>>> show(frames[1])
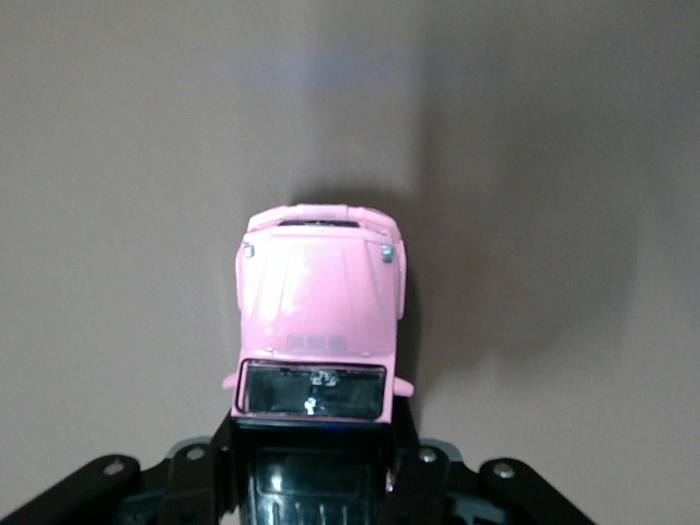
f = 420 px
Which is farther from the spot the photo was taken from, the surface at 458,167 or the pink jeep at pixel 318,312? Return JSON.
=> {"result": "surface at 458,167"}
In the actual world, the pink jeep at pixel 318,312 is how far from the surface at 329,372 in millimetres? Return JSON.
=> {"result_mm": 19}
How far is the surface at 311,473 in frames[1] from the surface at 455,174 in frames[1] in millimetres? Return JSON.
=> {"result_mm": 116}
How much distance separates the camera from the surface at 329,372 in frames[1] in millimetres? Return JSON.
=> {"result_mm": 128}
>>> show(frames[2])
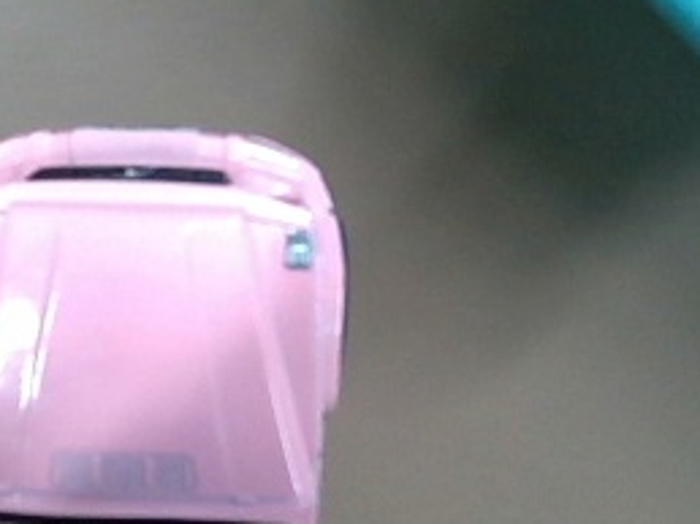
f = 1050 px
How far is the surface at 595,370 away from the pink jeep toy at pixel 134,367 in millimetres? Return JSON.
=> {"result_mm": 205}
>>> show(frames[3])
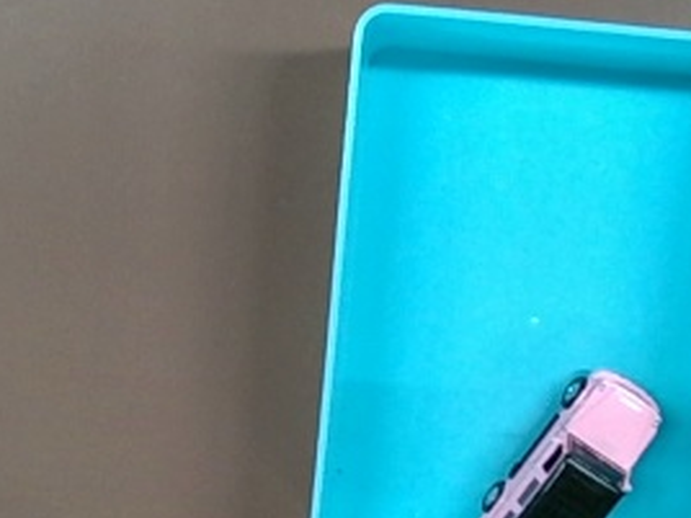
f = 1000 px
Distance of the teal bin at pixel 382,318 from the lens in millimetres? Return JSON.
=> {"result_mm": 583}
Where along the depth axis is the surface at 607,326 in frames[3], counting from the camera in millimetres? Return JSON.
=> {"result_mm": 585}
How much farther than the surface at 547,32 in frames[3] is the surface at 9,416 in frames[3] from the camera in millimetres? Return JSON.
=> {"result_mm": 113}
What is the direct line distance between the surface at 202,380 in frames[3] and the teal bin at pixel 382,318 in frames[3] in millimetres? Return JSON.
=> {"result_mm": 113}
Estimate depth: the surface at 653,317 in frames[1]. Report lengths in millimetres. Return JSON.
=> {"result_mm": 165}
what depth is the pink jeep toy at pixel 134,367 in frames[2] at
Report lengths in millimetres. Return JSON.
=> {"result_mm": 125}
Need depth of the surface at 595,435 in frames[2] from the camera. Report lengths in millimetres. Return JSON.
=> {"result_mm": 315}
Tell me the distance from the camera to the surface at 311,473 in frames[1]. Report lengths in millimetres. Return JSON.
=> {"result_mm": 125}
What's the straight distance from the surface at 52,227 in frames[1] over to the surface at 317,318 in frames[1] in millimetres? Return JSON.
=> {"result_mm": 134}
